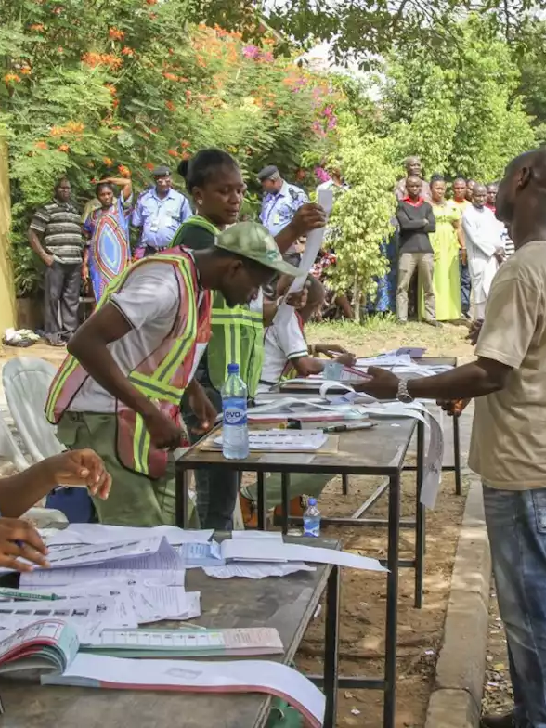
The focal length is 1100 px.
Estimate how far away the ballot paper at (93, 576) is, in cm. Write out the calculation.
Opposite edges: (20, 578), (184, 576)
Actual size: about 36.8 cm
Apparent size = sqrt((184 - 20)^2 + (578 - 576)^2) = 164 px
Depth = focal length * actual size / apparent size = 1100 * 36.8 / 164 = 246.8 cm
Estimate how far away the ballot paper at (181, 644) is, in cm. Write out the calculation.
Opposite edges: (82, 643), (282, 642)
Actual size: about 38.5 cm
Apparent size = sqrt((282 - 82)^2 + (643 - 642)^2) = 200 px
Depth = focal length * actual size / apparent size = 1100 * 38.5 / 200 = 211.8 cm
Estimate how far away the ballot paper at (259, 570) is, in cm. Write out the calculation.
Opposite edges: (202, 570), (314, 570)
Actual size: about 26.5 cm
Apparent size = 314 - 202 = 112 px
Depth = focal length * actual size / apparent size = 1100 * 26.5 / 112 = 260.3 cm
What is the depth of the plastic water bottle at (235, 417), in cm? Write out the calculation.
Opposite edges: (235, 363), (235, 459)
Actual size: about 33.4 cm
Apparent size = 459 - 363 = 96 px
Depth = focal length * actual size / apparent size = 1100 * 33.4 / 96 = 382.7 cm
